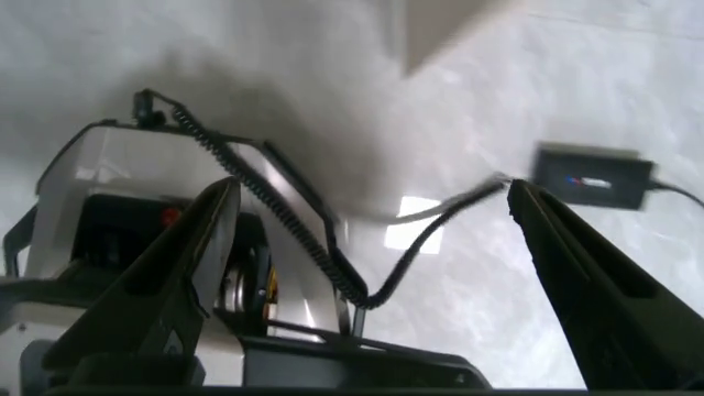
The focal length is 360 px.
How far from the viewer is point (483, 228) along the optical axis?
675mm

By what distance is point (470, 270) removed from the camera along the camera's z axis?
683 mm

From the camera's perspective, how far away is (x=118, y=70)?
659 mm

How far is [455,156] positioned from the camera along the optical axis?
629 millimetres

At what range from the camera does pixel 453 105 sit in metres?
0.609

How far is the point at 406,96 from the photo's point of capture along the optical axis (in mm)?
600
